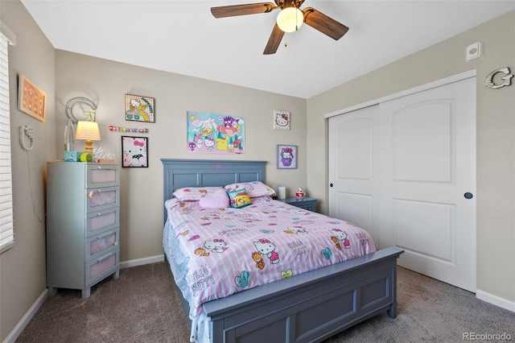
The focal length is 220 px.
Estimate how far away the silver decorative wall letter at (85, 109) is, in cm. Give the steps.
Edge pixels: (64, 108), (96, 108)
True size ≈ 35.7 cm
Size in the image = 96 − 64 = 32 px
Depth = focal length × true size / size in the image = 220 × 35.7 / 32 = 245.4 cm
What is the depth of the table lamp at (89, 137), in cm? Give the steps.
Edge pixels: (87, 120), (87, 152)
True size ≈ 32.7 cm
Size in the image = 152 − 120 = 32 px
Depth = focal length × true size / size in the image = 220 × 32.7 / 32 = 224.8 cm
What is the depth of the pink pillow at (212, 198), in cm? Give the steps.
Edge pixels: (198, 201), (229, 201)
True size ≈ 36.2 cm
Size in the image = 229 − 198 = 31 px
Depth = focal length × true size / size in the image = 220 × 36.2 / 31 = 256.9 cm
